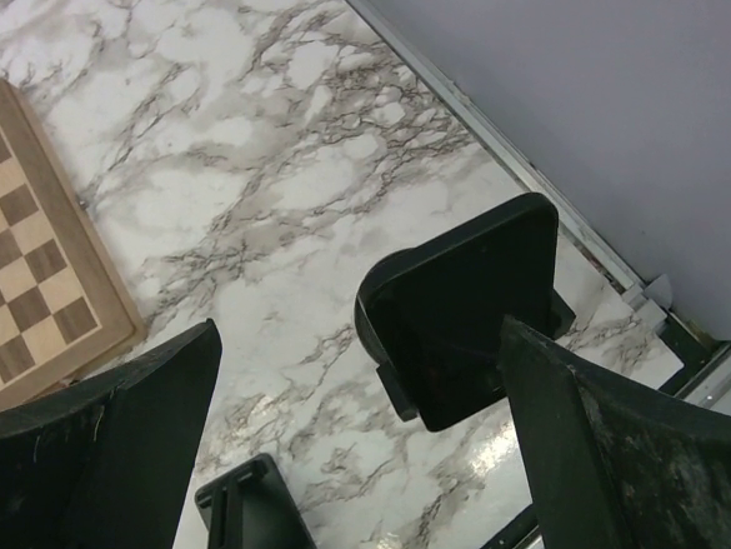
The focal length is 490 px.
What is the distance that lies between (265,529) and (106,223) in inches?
12.09

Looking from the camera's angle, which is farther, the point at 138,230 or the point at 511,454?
the point at 138,230

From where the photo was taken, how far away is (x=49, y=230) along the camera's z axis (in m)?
0.439

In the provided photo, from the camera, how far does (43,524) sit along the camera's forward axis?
7.4 cm

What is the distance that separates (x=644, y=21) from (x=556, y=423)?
0.939 feet

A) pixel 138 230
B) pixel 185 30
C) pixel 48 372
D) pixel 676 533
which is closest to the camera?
pixel 676 533

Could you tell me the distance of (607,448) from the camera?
0.079 meters

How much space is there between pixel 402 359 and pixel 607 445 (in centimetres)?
10.9

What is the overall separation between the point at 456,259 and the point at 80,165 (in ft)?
1.489

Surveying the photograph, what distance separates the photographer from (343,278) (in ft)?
1.439

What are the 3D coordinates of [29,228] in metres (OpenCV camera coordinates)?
(-0.300, -0.041, 0.440)

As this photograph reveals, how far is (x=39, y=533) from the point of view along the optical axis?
0.073m

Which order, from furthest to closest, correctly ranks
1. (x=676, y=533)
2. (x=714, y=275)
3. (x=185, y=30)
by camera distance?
(x=185, y=30), (x=714, y=275), (x=676, y=533)

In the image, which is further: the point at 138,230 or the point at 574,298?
the point at 138,230

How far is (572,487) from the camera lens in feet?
0.310

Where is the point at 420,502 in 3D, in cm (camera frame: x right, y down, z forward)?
(4.5, 18.6, 40.0)

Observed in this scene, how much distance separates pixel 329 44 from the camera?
483mm

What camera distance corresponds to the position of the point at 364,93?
47.1 centimetres

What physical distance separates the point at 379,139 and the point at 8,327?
36.4 centimetres

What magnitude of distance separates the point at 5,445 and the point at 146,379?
0.038 metres

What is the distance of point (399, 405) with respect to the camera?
0.211 m

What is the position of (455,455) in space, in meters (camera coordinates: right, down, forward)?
(0.075, 0.150, 0.405)

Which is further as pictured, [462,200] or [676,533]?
[462,200]
